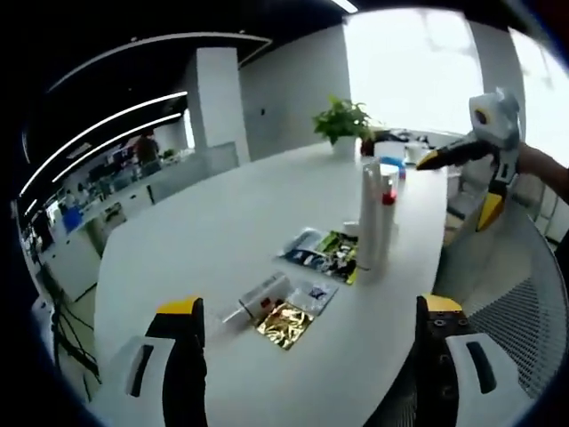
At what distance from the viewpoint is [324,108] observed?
2269 millimetres

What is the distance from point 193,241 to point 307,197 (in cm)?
35.8

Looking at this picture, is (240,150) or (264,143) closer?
(240,150)

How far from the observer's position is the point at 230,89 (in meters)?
2.153

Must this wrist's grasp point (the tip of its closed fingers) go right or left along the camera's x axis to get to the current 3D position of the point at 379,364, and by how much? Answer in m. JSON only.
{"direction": "right", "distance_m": 0.091}

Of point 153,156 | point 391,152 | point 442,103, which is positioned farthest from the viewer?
point 153,156

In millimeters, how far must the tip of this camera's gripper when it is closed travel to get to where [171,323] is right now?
86

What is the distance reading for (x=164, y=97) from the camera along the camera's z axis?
282.2cm

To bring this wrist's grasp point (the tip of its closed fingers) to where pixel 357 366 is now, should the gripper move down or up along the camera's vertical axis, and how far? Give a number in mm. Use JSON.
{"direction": "down", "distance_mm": 120}

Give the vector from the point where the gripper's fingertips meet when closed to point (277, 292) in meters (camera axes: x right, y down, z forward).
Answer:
(-0.037, 0.057, 0.140)

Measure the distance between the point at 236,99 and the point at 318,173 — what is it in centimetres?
245.2

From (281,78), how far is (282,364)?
10.637 feet

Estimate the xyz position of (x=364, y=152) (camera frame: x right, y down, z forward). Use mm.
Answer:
(365, -410, 1067)

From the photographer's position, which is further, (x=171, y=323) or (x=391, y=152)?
(x=391, y=152)

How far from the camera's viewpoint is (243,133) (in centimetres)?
264.0

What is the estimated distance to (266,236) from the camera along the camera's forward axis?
16.80 inches

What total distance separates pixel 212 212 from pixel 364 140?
93.0 cm

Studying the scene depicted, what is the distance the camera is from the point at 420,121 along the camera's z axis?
5.401 ft

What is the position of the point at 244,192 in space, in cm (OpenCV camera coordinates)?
(-22.9, -10.4, 69.8)

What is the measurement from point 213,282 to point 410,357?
338 millimetres

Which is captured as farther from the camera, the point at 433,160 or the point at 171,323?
the point at 433,160

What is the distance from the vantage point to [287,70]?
2226 millimetres

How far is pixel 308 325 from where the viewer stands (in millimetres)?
225

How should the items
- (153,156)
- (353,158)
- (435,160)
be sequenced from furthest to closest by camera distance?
(153,156) → (353,158) → (435,160)

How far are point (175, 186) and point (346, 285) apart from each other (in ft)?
3.869

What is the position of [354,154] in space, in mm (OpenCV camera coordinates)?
(294, -384, 1042)

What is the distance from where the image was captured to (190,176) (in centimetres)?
104.3
